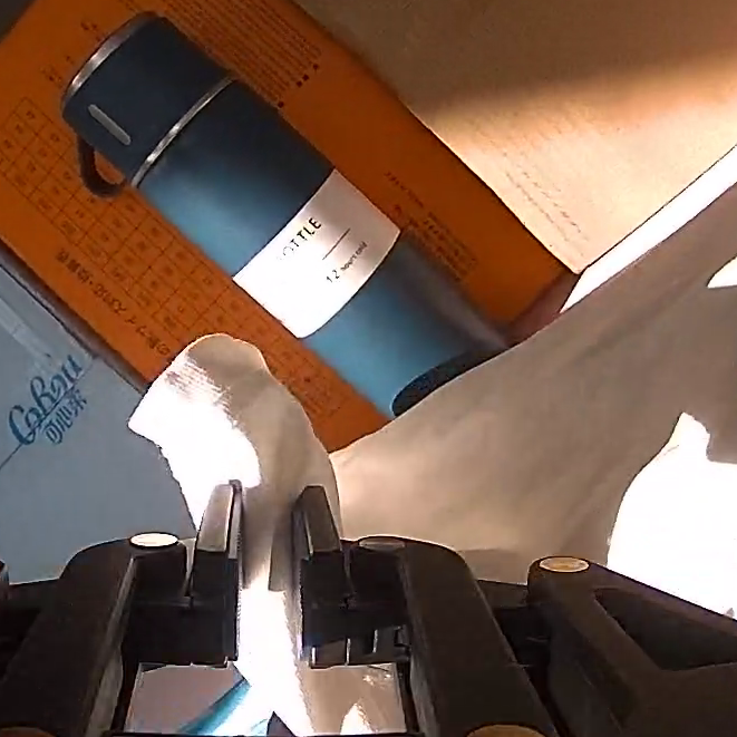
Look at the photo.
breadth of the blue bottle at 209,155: 0.061 metres.
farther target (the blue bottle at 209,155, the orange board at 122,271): The orange board.
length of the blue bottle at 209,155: 0.189 metres.
